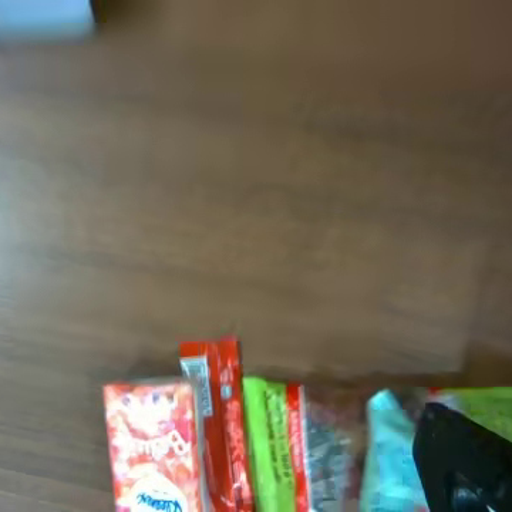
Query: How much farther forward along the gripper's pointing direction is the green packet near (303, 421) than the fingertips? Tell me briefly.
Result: 119 mm ahead.
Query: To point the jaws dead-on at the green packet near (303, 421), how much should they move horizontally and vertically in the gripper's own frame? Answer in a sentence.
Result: It's 60 mm to the right and 116 mm down in the gripper's frame.
